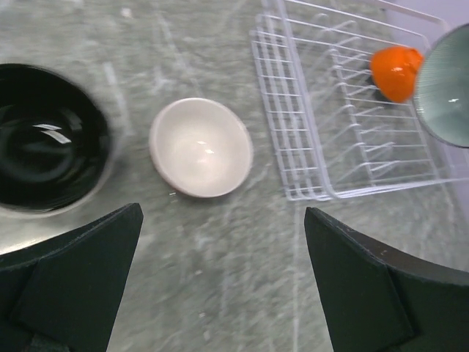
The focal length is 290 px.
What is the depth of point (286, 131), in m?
0.453
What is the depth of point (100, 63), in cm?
35.6
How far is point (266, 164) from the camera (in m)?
0.421
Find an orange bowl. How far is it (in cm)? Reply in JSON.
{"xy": [394, 65], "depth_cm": 52.7}
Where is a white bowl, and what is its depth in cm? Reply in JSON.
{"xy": [201, 144], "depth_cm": 36.9}
